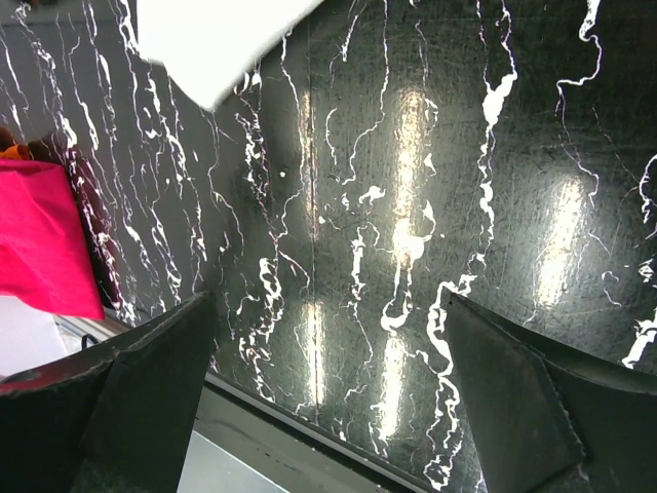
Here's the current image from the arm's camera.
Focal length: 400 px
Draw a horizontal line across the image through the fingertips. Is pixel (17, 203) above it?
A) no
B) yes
B
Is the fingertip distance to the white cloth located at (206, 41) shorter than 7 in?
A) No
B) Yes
A
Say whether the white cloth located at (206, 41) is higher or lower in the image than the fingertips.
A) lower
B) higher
B
